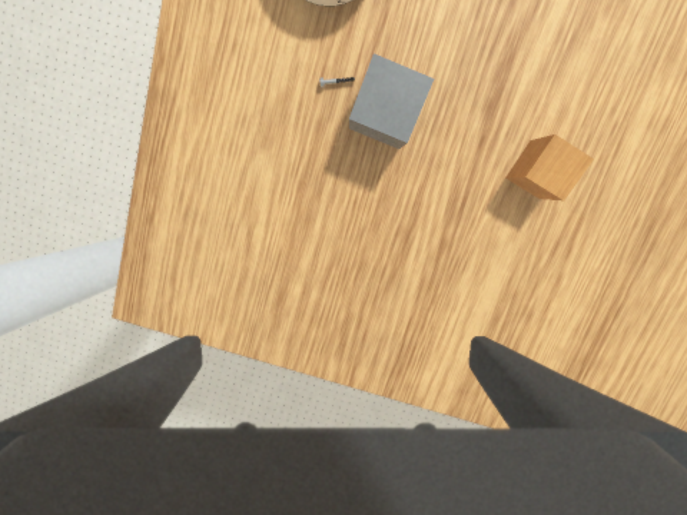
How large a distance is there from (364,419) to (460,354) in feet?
3.896

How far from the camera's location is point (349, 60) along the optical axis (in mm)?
274

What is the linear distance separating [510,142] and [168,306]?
0.341 m

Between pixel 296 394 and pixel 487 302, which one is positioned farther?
pixel 296 394

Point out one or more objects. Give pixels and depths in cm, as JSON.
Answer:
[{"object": "block", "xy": [390, 102], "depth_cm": 23.8}, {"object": "bolt", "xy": [334, 80], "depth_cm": 27.2}]

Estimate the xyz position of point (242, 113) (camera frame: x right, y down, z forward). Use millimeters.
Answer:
(-85, -121, 285)

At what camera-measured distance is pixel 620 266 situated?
304 millimetres

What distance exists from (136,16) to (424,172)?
129.0cm

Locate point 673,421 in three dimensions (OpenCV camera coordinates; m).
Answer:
(0.320, 0.159, 0.334)

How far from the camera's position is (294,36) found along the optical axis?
27.2 cm

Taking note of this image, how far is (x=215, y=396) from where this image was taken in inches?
53.85

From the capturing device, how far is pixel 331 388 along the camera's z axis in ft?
4.413

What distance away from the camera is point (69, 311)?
1306mm

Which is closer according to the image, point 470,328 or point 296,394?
point 470,328

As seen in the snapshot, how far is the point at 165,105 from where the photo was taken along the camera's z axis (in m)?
0.285

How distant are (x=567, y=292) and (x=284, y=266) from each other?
0.848 feet

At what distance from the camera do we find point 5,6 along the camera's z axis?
108.6 cm

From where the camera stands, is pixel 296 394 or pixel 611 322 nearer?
pixel 611 322
